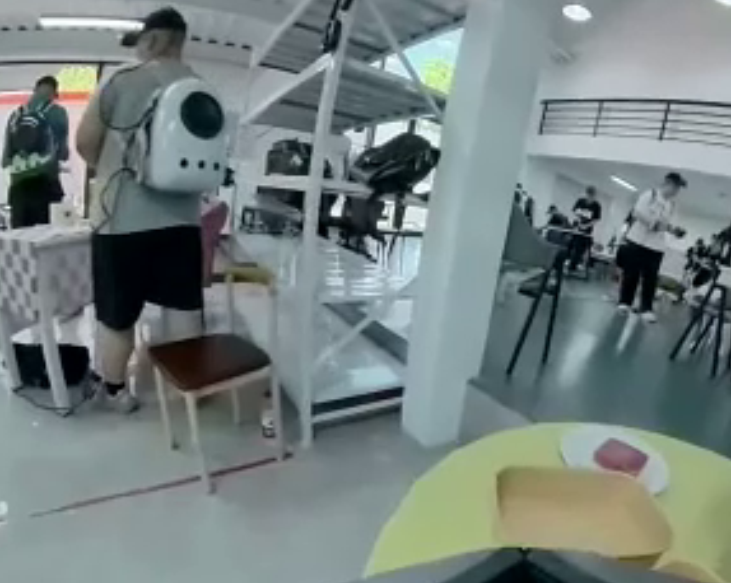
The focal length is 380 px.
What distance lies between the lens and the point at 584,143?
619.7 centimetres

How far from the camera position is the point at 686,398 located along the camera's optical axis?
143.0 centimetres

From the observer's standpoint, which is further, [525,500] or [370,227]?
[370,227]

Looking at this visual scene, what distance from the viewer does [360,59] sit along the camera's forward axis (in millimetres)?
2384

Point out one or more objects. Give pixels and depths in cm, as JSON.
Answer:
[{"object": "container", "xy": [581, 510], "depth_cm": 30.7}]

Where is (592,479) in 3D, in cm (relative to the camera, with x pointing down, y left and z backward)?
(18.9, -21.4, -30.3)

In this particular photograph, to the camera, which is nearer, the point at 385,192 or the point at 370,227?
the point at 385,192

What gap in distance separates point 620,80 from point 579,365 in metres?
6.516

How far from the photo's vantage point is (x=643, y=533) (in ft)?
0.829

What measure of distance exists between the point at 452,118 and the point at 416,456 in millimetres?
1324

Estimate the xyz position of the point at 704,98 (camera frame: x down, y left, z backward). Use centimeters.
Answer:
(-345.2, -489.3, -427.9)

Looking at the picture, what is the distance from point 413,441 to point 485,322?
1.987 feet

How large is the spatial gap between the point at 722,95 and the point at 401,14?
5.925m

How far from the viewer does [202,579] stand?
96.5 centimetres

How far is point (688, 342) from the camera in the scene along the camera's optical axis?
238.9 centimetres

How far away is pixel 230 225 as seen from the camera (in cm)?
295.3

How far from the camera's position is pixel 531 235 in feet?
4.979

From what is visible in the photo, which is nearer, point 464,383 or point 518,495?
point 518,495
